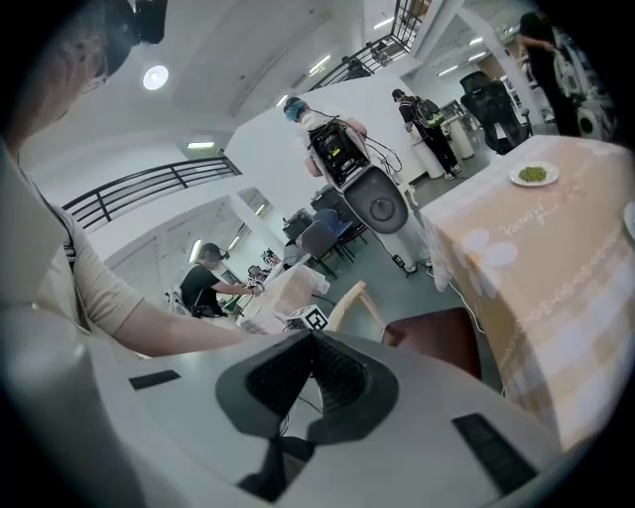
Which one's further back, the spot at pixel (404, 317) or the spot at pixel (407, 178)? Answer in a sentence.
Of the spot at pixel (404, 317) and the spot at pixel (407, 178), the one with the larger depth is the spot at pixel (407, 178).
Judge whether the spot at pixel (176, 254) lies more than 1.7 m away from the camera.
yes
In terms of distance to the camera, which is greater: the spot at pixel (270, 124) or the spot at pixel (349, 261)? Answer in a sentence.
Of the spot at pixel (270, 124) and the spot at pixel (349, 261), the camera is farther from the spot at pixel (270, 124).
Is the spot at pixel (402, 150) at less than 3.5 m from the camera?
yes
Estimate depth: the spot at pixel (370, 129). Measure in m. A rough figure will do. Answer in a sentence.
Along the camera's viewing axis, the spot at pixel (370, 129) is 2.2 m out.
